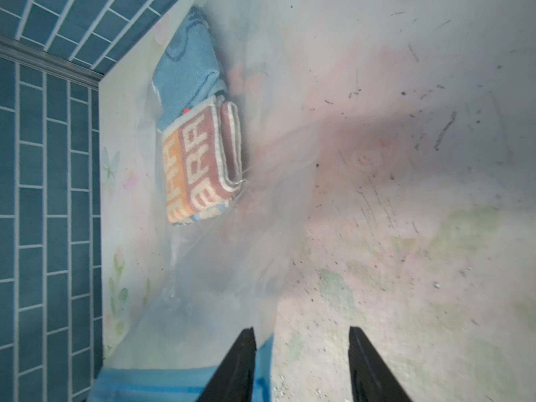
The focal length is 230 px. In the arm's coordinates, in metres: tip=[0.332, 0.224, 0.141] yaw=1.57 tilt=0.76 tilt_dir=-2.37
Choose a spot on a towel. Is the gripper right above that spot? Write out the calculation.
Towel: at (202, 138)
Going straight down, the gripper lands at: (377, 276)
Error right in the picture ≈ -0.186 m
Error up in the picture ≈ 0.137 m
Picture right, in the arm's axes = (cos(yaw), sin(yaw)) = (cos(1.57), sin(1.57)) = (0.001, 1.000)
Picture up, in the arm's axes = (-sin(yaw), cos(yaw)) = (-1.000, 0.001)
Move = error right × picture right + error up × picture up = -0.186 × (0.001, 1.000) + 0.137 × (-1.000, 0.001) = (-0.137, -0.186) m
Target = tip + move = (0.332, 0.224) + (-0.137, -0.186) = (0.195, 0.038) m
Length of the move = √((-0.137)² + (-0.186)²) = 0.231 m
Lined up (within 0.02 m)? 0.231 ≥ 0.02, so no
